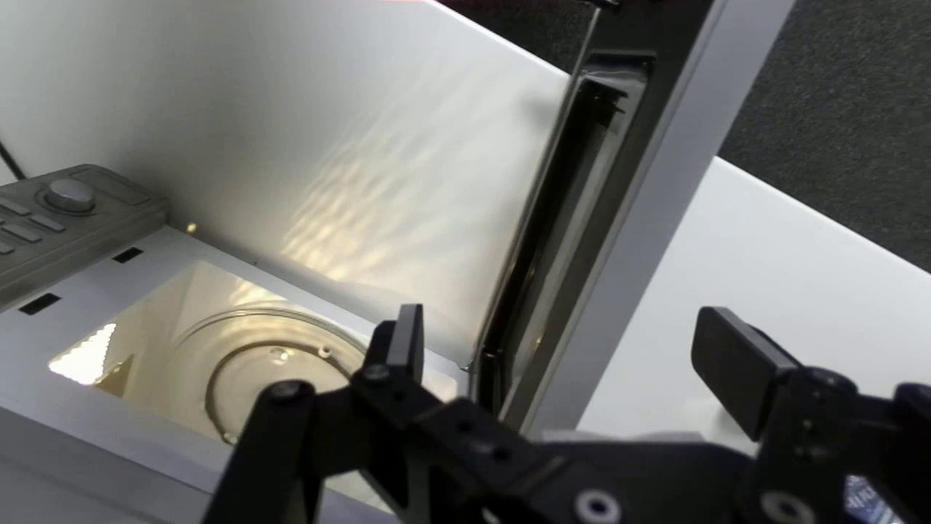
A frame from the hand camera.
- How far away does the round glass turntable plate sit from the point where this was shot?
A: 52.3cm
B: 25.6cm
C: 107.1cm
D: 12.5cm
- A
